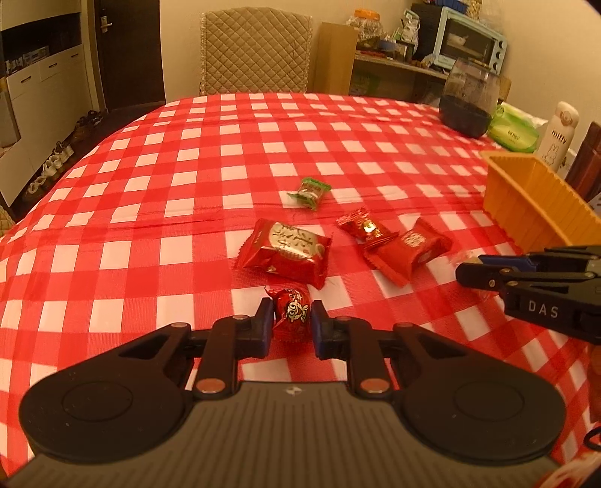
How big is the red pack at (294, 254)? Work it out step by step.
Actual size ≈ 6.2 cm
Opposite edges: (245, 241), (327, 263)
Apparent size = sqrt((327 - 245)^2 + (263 - 241)^2) = 85 px
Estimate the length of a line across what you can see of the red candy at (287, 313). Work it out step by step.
Actual size ≈ 2.8 cm
Opposite edges: (287, 289), (289, 342)
Apparent size = sqrt((289 - 287)^2 + (342 - 289)^2) = 53 px
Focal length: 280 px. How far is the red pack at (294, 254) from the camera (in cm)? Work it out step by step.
Depth = focal length * actual size / apparent size = 280 * 6.2 / 85 = 20.4 cm
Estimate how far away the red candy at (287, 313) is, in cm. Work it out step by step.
Depth = focal length * actual size / apparent size = 280 * 2.8 / 53 = 14.8 cm
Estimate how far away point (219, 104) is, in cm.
45.2
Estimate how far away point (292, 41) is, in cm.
89.0
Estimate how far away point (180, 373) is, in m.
0.076
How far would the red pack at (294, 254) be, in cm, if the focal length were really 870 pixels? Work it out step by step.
Depth = focal length * actual size / apparent size = 870 * 6.2 / 85 = 63.5 cm
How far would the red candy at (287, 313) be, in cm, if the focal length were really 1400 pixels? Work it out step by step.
Depth = focal length * actual size / apparent size = 1400 * 2.8 / 53 = 74.0 cm
